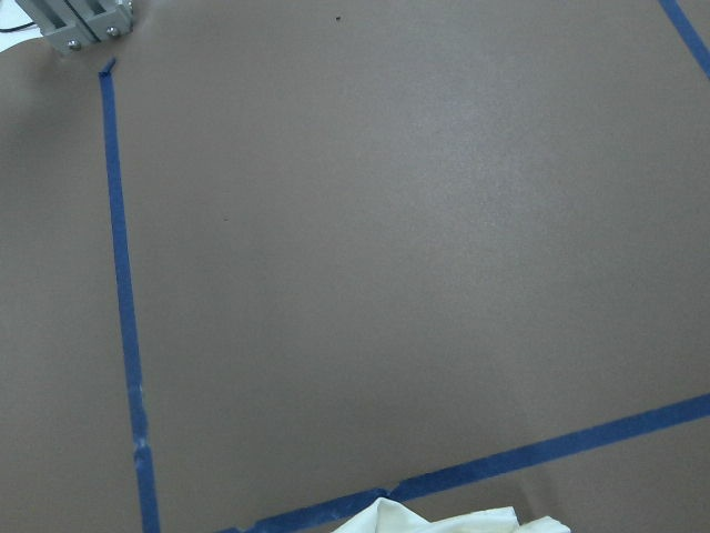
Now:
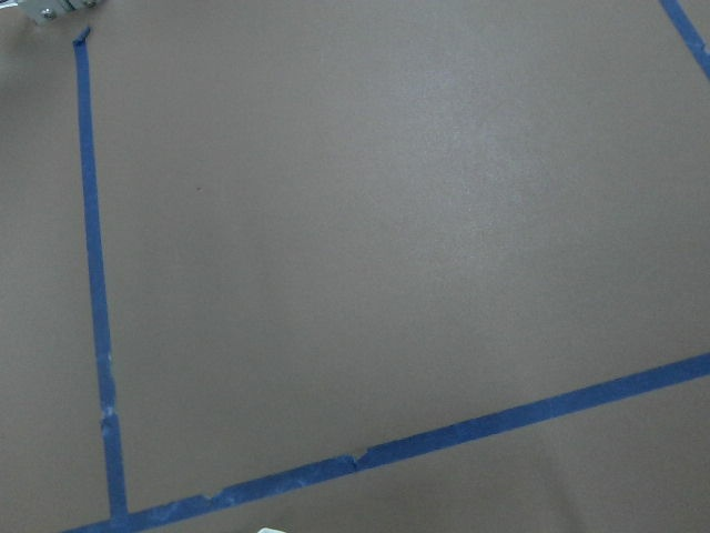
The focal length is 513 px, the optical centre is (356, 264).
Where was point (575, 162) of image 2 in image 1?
[599, 193]
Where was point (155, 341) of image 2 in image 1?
[186, 373]
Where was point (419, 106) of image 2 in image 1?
[443, 137]
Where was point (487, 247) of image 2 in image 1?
[514, 278]
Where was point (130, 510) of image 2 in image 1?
out of view
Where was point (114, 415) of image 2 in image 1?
[147, 447]
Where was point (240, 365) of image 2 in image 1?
[270, 397]
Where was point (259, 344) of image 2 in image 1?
[289, 376]
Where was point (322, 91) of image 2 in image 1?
[346, 123]
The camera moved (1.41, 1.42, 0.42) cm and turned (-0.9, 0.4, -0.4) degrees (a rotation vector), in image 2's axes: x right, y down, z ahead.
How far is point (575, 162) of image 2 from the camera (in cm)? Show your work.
Same point in image 1: (599, 193)
Lens distortion: small
With the camera's turn undone = (599, 193) rotated by (0.9, -0.4, 0.4) degrees = (596, 187)
Shift in y = 187 - 162 = 25 px
Pixels from centre = 187 - 264 = -77 px
Depth = (focal length × move down - pixels from centre × move ahead) / shift = (513 × 1.42 - (-77) × 0.42) / 25 = (728.46 - (-32.34)) / 25 = 760.8 / 25 = 30.4 cm
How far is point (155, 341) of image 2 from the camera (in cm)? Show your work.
Same point in image 1: (186, 373)
Lens distortion: small
With the camera's turn undone = (186, 373) rotated by (0.9, -0.4, 0.4) degrees = (182, 364)
Shift in x = 182 - 155 = 27 px
Pixels from centre = 182 - 356 = -174 px
Depth = (focal length × move right - pixels from centre × move ahead) / shift = (513 × 1.41 - (-174) × 0.42) / 27 = (723.33 - (-73.08)) / 27 = 796.41 / 27 = 29.5 cm
